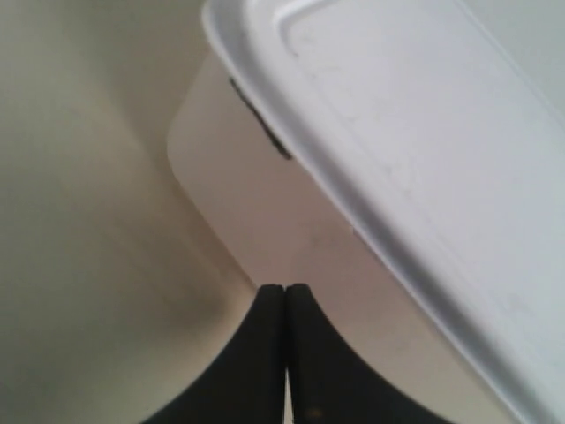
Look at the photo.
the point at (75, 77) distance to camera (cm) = 16.2
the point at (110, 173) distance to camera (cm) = 15.2
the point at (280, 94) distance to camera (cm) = 10.7
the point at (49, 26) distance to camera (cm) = 16.5
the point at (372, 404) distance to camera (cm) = 6.4
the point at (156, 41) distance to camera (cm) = 19.2
